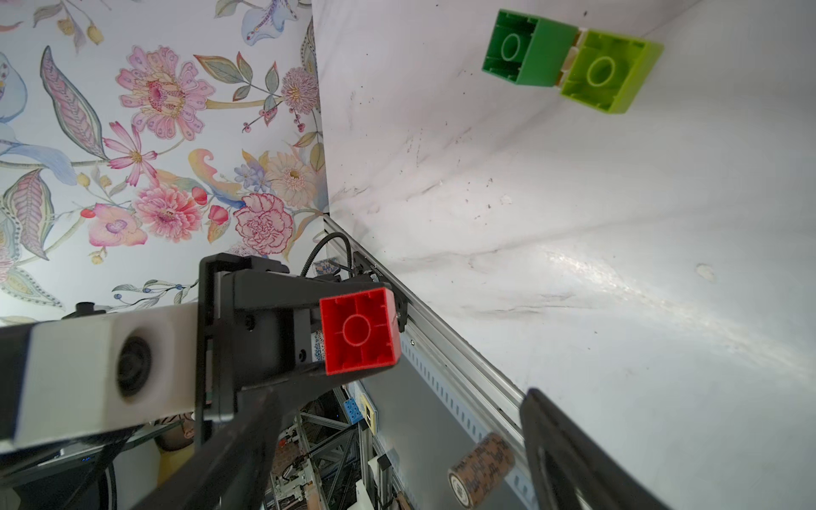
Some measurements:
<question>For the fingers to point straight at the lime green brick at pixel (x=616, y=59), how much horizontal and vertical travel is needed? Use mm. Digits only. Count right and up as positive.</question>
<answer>(112, 102)</answer>
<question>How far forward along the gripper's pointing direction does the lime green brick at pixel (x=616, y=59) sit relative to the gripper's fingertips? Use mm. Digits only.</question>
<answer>111</answer>
